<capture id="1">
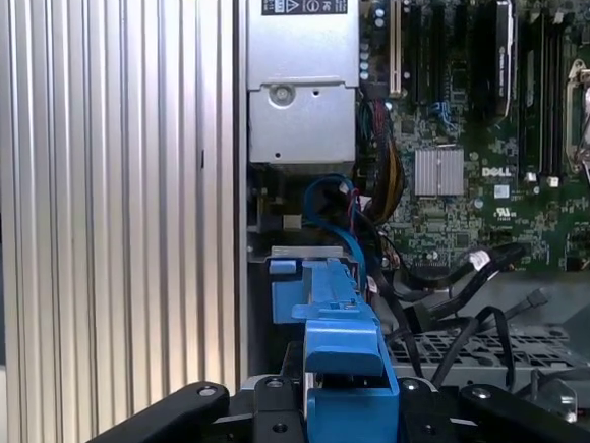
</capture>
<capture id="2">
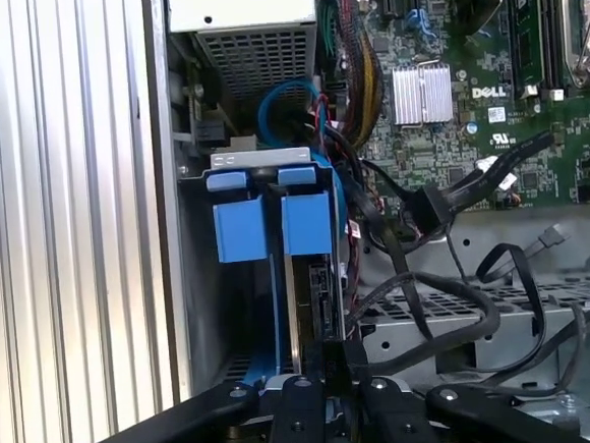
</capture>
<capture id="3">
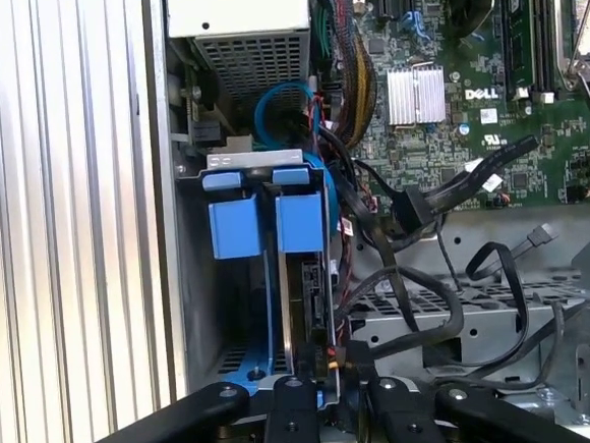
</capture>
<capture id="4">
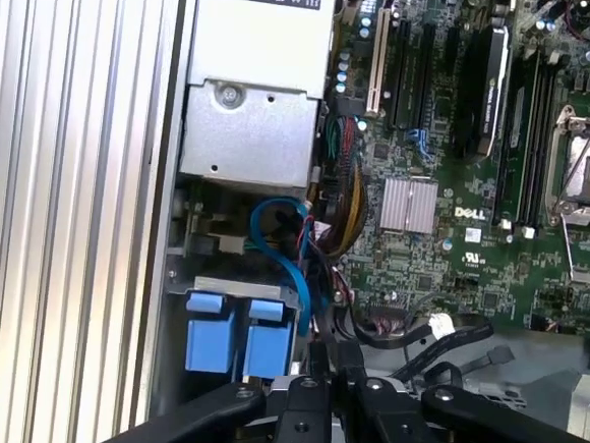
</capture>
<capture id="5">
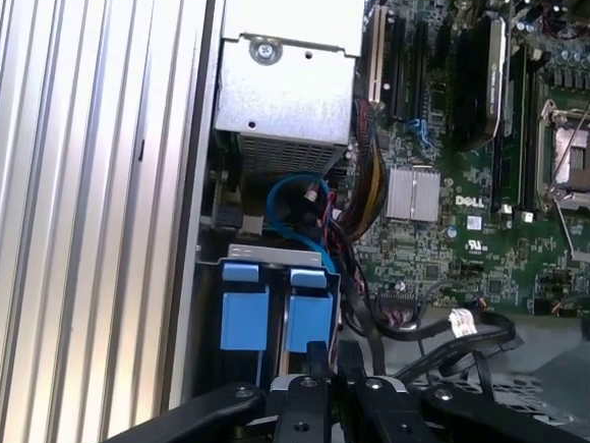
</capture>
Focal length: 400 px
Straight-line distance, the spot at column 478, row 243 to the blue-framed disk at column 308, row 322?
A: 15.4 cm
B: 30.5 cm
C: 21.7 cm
C
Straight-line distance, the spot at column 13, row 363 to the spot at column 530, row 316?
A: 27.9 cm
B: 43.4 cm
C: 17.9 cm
B
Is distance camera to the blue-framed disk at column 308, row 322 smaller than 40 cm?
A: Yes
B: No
A
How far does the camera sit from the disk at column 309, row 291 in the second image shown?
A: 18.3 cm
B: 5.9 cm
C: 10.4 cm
A
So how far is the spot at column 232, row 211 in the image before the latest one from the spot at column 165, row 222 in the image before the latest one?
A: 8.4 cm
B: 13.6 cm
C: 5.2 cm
A
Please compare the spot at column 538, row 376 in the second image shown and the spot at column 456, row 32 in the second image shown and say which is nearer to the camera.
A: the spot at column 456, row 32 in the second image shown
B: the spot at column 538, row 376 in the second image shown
B
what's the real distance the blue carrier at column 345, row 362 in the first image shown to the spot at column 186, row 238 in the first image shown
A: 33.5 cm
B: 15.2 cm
A
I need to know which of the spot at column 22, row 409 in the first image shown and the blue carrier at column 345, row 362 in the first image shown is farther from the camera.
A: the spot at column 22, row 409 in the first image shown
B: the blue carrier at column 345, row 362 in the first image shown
A
